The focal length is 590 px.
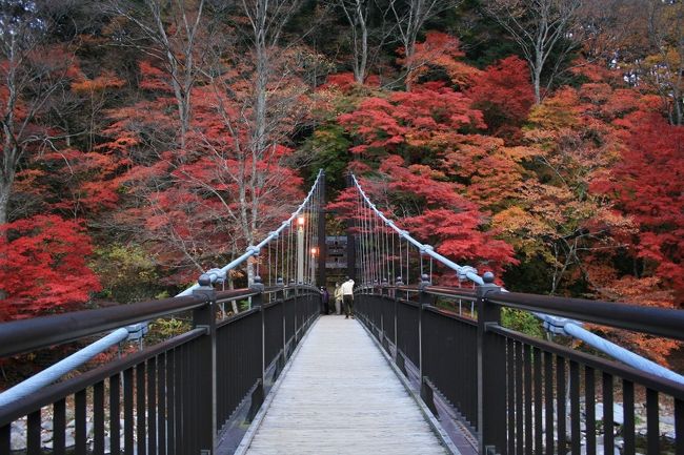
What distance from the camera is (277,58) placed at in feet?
51.2

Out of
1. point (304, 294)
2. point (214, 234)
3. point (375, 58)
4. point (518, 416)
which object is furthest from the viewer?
point (375, 58)

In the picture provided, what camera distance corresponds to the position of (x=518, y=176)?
16.3 meters

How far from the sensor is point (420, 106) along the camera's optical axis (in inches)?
736

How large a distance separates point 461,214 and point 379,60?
1475cm

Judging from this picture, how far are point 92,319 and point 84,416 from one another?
0.80 ft

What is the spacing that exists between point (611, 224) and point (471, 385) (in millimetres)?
13001

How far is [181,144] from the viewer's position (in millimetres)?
16094

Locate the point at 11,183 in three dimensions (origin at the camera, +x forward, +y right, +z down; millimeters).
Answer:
(15750, -8808, -1176)

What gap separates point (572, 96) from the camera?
1906cm

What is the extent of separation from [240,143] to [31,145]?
8.61 metres

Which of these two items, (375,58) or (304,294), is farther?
(375,58)

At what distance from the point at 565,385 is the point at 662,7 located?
22.0 m

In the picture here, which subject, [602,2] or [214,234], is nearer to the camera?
[214,234]

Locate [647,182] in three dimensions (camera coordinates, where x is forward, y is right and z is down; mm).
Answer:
(13688, 7070, -1047)

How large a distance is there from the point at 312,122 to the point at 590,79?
34.7 feet

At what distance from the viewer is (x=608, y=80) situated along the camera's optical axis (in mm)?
21094

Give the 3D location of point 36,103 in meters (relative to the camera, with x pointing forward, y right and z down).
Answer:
(16.69, -8.62, -3.50)

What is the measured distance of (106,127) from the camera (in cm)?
2089

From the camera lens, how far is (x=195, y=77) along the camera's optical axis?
1867 centimetres

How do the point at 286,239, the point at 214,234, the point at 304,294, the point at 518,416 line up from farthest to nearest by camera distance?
the point at 286,239
the point at 214,234
the point at 304,294
the point at 518,416

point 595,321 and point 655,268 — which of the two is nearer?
point 595,321

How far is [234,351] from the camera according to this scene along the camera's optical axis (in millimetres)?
3418
